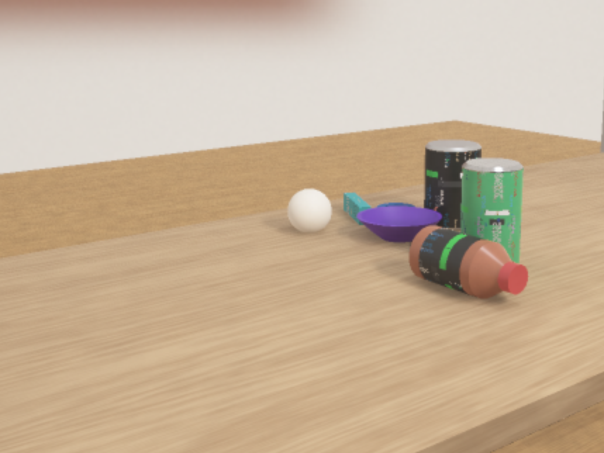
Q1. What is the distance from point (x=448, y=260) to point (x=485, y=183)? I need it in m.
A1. About 0.101 m.

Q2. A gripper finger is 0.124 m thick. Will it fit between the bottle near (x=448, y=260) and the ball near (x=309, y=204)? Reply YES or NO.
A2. YES.

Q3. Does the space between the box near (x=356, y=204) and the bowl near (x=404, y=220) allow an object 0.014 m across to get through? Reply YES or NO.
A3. YES.

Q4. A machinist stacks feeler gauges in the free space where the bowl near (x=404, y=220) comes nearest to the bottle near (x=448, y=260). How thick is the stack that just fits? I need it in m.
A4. About 0.103 m.

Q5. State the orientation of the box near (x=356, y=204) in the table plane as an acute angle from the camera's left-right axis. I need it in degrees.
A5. About 79°.

